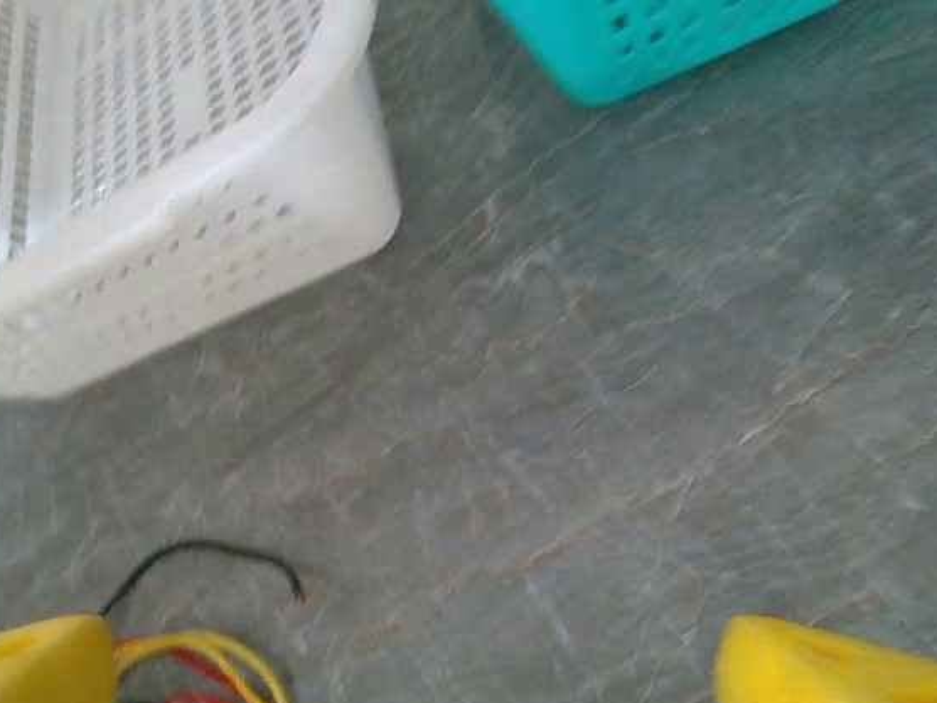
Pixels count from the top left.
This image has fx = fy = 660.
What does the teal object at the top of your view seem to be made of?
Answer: Plastic
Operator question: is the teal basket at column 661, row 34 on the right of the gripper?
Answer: yes
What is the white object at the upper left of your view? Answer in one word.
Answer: Basket
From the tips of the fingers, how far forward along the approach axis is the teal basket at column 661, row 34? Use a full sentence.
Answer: Ignoring sideways offset, the teal basket at column 661, row 34 is ahead of the fingertips along the tool axis by 16.1 cm.
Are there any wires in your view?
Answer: Yes, there are some wires at the lower left.
